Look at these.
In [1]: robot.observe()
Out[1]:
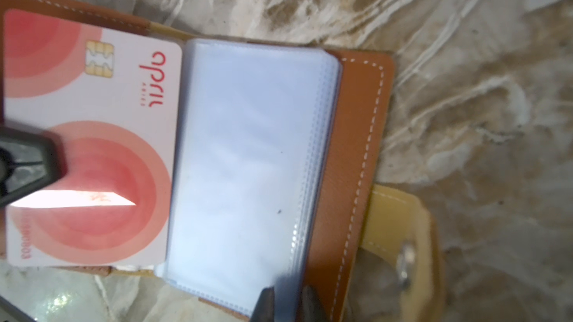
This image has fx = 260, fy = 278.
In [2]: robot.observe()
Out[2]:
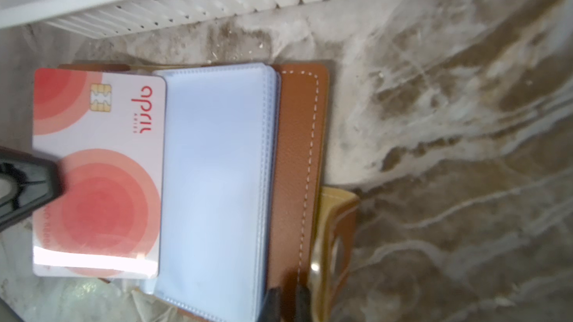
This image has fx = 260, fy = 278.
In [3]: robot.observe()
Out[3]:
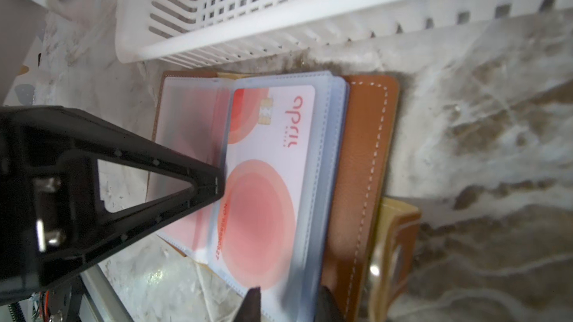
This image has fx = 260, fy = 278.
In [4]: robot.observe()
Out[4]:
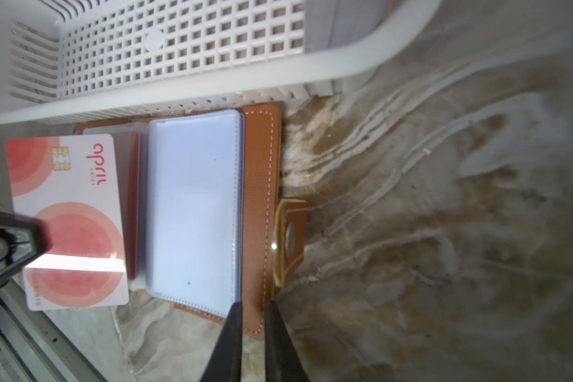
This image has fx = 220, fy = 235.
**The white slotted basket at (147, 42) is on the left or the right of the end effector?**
Aligning the TCP with the white slotted basket at (147, 42) requires a shift to the left.

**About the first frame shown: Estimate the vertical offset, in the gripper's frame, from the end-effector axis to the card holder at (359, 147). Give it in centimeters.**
Looking through the wrist camera, the vertical separation between the gripper's forward line and the card holder at (359, 147) is 4.9 cm up.

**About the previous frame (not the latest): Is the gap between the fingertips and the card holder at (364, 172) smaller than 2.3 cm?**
Nope.

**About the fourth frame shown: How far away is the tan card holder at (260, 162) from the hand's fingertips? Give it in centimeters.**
Straight-line range from the fingertips to the tan card holder at (260, 162): 6.2 cm.

